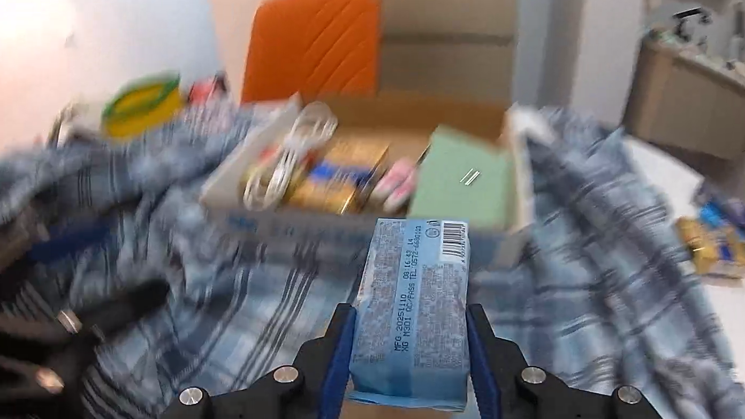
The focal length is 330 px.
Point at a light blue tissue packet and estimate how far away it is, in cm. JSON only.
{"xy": [410, 348], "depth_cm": 10.1}
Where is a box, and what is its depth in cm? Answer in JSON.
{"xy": [408, 118], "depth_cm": 33.3}
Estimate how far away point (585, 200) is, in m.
0.220
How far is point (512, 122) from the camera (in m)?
0.276
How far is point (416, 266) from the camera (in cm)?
12.1
